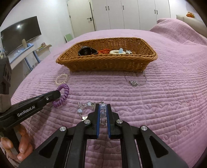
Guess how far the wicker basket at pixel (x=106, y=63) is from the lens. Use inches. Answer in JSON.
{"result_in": 7.8}
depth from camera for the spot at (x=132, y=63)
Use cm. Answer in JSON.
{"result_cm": 18.1}
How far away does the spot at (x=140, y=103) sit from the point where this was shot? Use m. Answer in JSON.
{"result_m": 0.141}
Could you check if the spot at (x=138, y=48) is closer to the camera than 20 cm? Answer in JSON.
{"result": false}
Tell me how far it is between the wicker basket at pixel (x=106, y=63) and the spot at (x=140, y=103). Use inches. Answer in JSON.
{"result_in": 5.0}
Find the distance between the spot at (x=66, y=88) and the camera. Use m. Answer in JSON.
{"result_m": 0.161}
